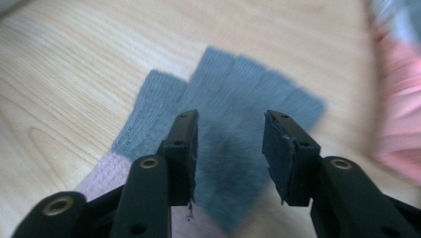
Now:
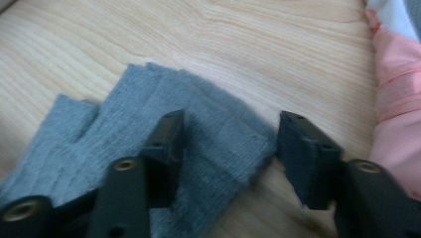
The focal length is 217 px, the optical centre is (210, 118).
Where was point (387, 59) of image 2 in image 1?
[391, 58]
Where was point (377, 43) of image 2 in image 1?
[384, 46]
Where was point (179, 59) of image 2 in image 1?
[230, 46]
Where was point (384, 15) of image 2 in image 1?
[388, 28]
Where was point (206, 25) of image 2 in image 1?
[249, 22]
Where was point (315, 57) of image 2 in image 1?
[335, 54]
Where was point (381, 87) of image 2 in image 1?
[387, 75]
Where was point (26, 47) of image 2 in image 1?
[81, 22]
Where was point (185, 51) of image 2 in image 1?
[234, 40]
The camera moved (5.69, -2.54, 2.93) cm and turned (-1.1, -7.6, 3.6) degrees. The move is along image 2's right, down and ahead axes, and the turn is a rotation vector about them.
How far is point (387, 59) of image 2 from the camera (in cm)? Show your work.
In image 1: (391, 58)
Lens distortion: small
Without the rotation = (391, 58) rotated by (1.1, 7.6, -3.6) degrees = (443, 31)
Disparity in x = 443 - 387 = 56 px
Pixels from centre = 443 - 210 = 233 px
Depth = (focal length * move right - pixels from centre * move ahead) / disparity = (217 * 5.69 - 233 * 2.93) / 56 = (1234.73 - 682.69) / 56 = 552.04 / 56 = 9.9 cm
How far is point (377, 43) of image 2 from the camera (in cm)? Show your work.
In image 1: (384, 46)
Lens distortion: small
Without the rotation = (384, 46) rotated by (1.1, 7.6, -3.6) degrees = (433, 18)
Disparity in x = 433 - 377 = 56 px
Pixels from centre = 433 - 210 = 223 px
Depth = (focal length * move right - pixels from centre * move ahead) / disparity = (217 * 5.69 - 223 * 2.93) / 56 = (1234.73 - 653.39) / 56 = 581.34 / 56 = 10.4 cm
